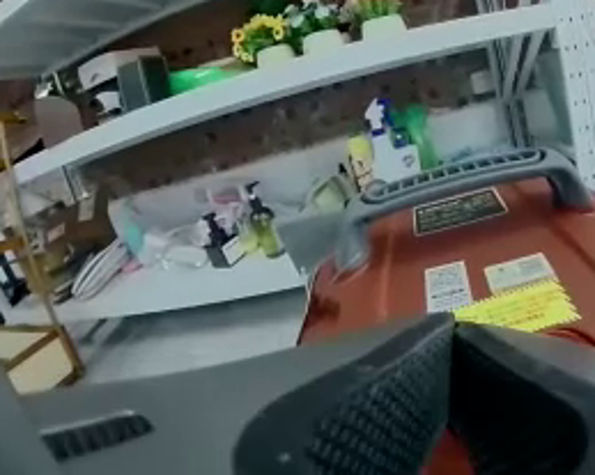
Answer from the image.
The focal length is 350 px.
Find the distance between the surface at <483, 53> and the surface at <212, 76>.
roughly 95.0 cm
the depth at the surface at <396, 246>?
Maybe 20.5 cm.
Looking at this photo, what's the depth of the surface at <483, 53>?
About 103.4 cm.
